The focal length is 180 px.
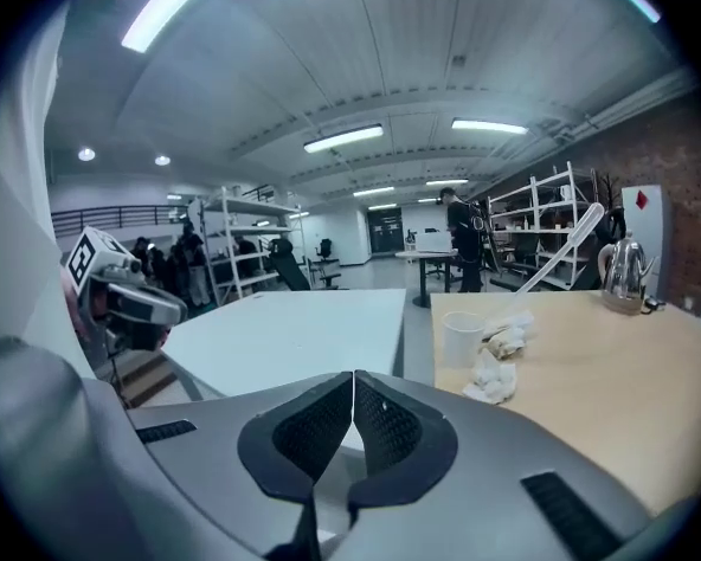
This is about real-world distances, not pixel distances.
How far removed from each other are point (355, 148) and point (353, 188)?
7.060 feet

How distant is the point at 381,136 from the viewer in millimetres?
2809

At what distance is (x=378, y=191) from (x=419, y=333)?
15.634 ft

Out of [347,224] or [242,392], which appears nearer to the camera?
[242,392]

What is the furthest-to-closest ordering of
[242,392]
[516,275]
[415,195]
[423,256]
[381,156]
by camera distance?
[415,195], [381,156], [516,275], [423,256], [242,392]

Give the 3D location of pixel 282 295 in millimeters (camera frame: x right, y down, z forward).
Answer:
(-330, 71, 838)

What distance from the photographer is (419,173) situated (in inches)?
185.78

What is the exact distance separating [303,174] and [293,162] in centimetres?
70.3

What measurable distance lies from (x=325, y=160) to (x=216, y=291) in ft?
11.22

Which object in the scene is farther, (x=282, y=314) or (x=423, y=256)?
(x=423, y=256)

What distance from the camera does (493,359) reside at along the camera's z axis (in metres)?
0.21

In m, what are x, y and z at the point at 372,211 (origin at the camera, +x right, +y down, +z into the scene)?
(0.731, -2.326, 5.798)

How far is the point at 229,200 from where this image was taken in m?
2.12

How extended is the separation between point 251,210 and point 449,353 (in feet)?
11.69

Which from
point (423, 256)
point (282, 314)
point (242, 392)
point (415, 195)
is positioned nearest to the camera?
point (242, 392)

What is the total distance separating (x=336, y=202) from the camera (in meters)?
5.47

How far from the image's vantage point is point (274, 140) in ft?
7.39

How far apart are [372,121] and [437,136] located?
1.44 metres

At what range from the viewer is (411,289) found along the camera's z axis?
334.9 cm

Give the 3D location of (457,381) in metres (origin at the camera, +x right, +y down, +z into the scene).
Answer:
(0.155, 0.146, 0.215)

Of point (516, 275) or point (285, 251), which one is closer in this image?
point (285, 251)

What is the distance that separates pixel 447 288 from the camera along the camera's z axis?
7.799ft

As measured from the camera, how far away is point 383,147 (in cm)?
321.1
